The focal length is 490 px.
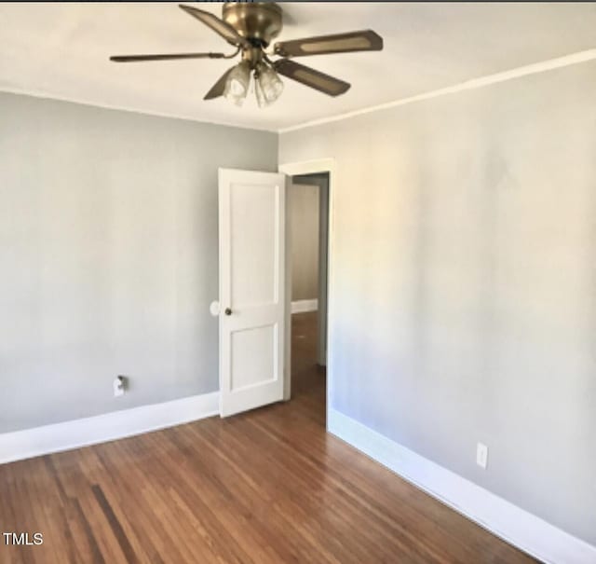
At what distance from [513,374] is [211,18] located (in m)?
2.22

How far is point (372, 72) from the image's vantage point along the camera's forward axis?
261cm

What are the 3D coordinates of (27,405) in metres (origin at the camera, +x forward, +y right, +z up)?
(3.38, -1.87, -0.85)

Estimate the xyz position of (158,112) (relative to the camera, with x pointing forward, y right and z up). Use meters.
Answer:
(3.70, -1.05, 1.28)

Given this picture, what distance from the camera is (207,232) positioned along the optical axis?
4.11 m

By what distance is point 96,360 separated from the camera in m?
3.63

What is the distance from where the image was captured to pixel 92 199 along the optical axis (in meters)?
3.51

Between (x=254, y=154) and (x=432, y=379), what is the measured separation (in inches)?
96.1

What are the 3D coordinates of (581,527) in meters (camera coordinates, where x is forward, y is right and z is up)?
(2.36, 1.36, -1.18)

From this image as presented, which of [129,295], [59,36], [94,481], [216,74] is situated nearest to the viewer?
[59,36]

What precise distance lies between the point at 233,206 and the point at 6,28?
211cm

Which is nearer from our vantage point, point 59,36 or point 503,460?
point 59,36

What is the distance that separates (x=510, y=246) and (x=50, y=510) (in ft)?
9.73

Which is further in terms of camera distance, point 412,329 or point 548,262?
point 412,329

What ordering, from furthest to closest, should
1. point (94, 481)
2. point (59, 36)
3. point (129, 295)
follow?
point (129, 295) → point (94, 481) → point (59, 36)

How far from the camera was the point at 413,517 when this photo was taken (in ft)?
9.25

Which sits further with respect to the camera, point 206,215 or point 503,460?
point 206,215

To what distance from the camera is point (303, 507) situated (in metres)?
2.90

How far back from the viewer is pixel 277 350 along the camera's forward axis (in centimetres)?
446

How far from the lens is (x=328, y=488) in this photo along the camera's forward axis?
311 cm

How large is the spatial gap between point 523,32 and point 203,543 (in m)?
2.83

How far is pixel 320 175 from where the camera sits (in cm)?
525

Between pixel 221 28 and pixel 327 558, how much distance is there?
7.88 feet
